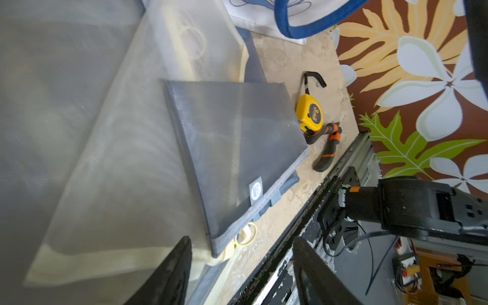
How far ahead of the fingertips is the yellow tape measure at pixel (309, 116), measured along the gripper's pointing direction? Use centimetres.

22.3 centimeters

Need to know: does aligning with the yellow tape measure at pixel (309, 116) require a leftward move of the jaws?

Nope

